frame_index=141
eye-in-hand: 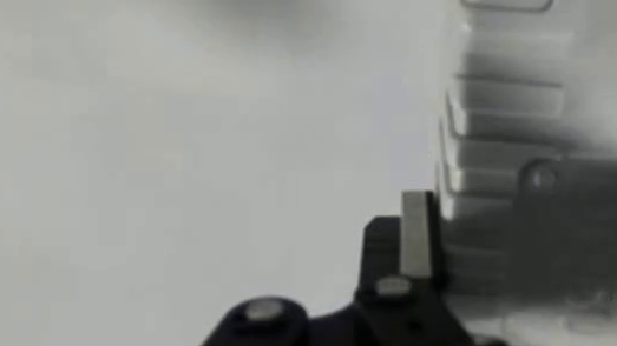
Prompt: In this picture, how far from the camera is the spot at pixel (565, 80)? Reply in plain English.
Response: It's roughly 13.6 centimeters from the lens.

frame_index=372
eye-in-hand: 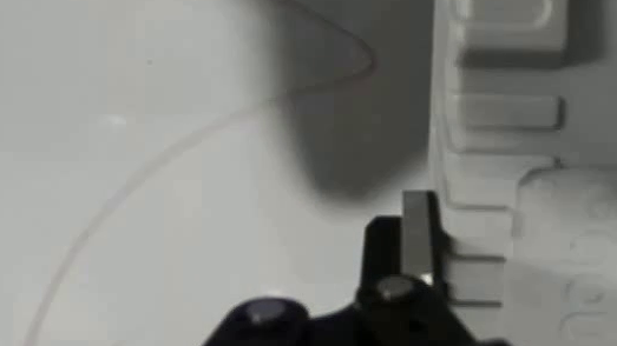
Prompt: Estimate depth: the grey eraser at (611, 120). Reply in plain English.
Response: Somewhere near 13.8 centimeters.

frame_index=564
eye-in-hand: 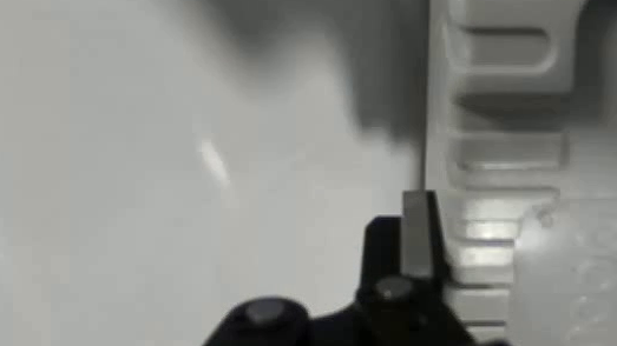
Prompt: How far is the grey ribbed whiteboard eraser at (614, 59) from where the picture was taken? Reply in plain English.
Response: 13.3 centimeters from the camera.

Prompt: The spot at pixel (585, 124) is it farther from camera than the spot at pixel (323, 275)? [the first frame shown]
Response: No.

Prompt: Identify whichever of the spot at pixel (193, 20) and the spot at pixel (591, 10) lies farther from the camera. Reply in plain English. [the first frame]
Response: The more distant is the spot at pixel (193, 20).

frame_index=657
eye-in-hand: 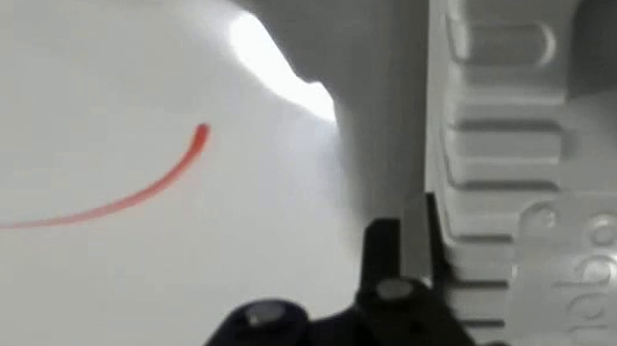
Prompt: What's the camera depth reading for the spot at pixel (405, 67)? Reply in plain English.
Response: Around 18.6 centimeters.

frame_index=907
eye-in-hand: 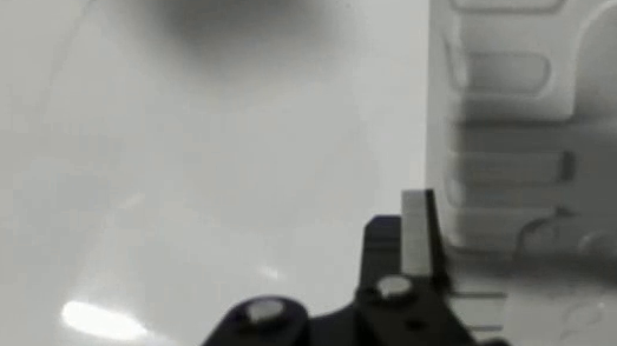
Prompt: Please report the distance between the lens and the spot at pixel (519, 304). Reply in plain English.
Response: Estimated at 14.9 centimeters.

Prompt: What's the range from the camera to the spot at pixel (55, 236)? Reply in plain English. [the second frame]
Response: Somewhere near 23.5 centimeters.

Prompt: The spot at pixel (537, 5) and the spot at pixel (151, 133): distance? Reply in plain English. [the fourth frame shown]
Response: The distance is about 9.6 centimeters.

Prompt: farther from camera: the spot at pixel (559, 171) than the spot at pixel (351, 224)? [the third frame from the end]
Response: No.

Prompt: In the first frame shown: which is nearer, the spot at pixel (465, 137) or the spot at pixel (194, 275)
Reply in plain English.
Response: The nearer one is the spot at pixel (465, 137).

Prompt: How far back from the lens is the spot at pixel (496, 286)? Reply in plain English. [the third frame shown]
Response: The spot at pixel (496, 286) sits about 15.2 centimeters away.

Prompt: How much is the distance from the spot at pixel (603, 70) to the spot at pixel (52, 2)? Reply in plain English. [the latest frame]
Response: My estimate is 23.1 centimeters.

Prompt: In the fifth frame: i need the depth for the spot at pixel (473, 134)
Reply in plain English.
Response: Looks like 13.2 centimeters.

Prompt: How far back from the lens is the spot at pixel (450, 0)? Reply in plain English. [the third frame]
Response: It's roughly 13.0 centimeters from the lens.

